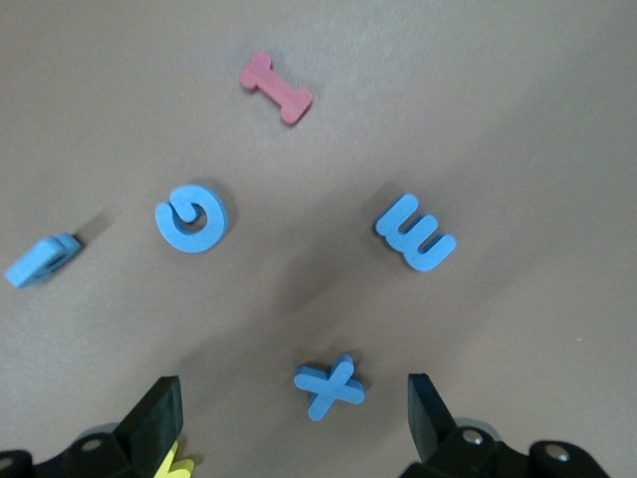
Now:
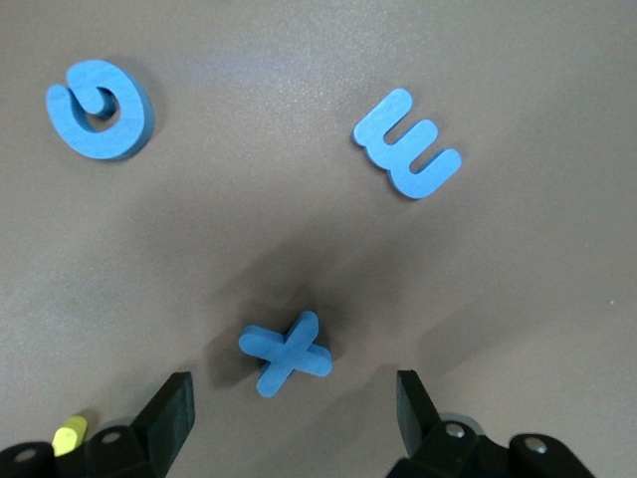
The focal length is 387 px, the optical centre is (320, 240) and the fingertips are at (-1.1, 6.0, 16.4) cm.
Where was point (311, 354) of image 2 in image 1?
[348, 387]
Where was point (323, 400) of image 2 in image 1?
[358, 421]
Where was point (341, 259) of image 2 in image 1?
[369, 315]
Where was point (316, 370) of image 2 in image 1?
[352, 399]
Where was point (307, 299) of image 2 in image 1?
[343, 345]
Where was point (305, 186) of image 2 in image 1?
[339, 266]
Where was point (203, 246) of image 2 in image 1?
[265, 309]
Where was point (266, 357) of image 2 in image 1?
[314, 390]
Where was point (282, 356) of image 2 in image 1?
[326, 389]
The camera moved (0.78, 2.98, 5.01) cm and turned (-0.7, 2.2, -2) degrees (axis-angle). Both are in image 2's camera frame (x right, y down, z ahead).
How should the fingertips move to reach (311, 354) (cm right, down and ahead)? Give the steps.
Same point in image 1: (348, 387)
Lens distortion: small
Corrected for the turn = (348, 387) rotated by (0.7, -2.2, 2) degrees = (328, 382)
Parallax in y = 382 - 354 = 28 px
Pixels from centre = 382 - 240 = 142 px
Depth = (focal length * move down - pixels from centre * move ahead) / parallax = (387 * 2.98 - 142 * 5.01) / 28 = (1153.26 - 711.42) / 28 = 441.84 / 28 = 15.8 cm
Right of the camera = (x - centre x) * depth / focal length = (311 - 320) * 15.8 / 387 = -0.4 cm
Down from the camera = (y - centre y) * depth / focal length = (354 - 240) * 15.8 / 387 = 4.7 cm
Offset = (right, down, depth) - fingertips = (-0.4, 4.7, 15.8) - (-1.1, 6.0, 16.4) = (0.7, -1.3, -0.6) cm
Between the fingers? maybe
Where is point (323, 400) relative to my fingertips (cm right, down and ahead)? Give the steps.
Same point in image 1: (358, 421)
Lens distortion: small
Corrected for the turn = (358, 421) rotated by (0.7, -2.2, 2) degrees = (337, 416)
Parallax in y = 416 - 400 = 16 px
Pixels from centre = 416 - 240 = 176 px
Depth = (focal length * move down - pixels from centre * move ahead) / parallax = (387 * 2.98 - 176 * 5.01) / 16 = (1153.26 - 881.76) / 16 = 271.5 / 16 = 17.0 cm
Right of the camera = (x - centre x) * depth / focal length = (323 - 320) * 17.0 / 387 = 0.1 cm
Down from the camera = (y - centre y) * depth / focal length = (400 - 240) * 17.0 / 387 = 7.0 cm
Offset = (right, down, depth) - fingertips = (0.1, 7.0, 17.0) - (-1.1, 6.0, 16.4) = (1.2, 1.0, 0.6) cm
Between the fingers? maybe
